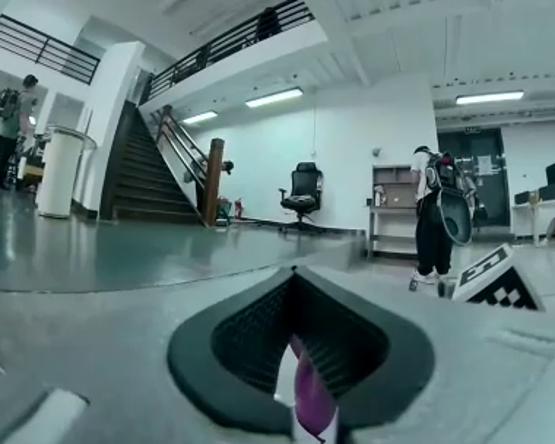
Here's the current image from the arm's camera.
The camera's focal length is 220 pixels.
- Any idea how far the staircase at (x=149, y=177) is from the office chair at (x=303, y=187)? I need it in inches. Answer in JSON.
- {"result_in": 93.4}
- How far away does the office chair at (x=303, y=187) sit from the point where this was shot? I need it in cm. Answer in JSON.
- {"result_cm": 343.3}
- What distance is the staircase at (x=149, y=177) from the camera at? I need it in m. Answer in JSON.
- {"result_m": 3.110}
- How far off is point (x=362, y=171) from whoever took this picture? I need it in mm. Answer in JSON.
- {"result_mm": 3024}
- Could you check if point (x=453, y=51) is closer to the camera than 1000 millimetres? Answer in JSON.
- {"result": false}
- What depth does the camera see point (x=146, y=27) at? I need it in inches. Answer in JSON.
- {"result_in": 171.9}
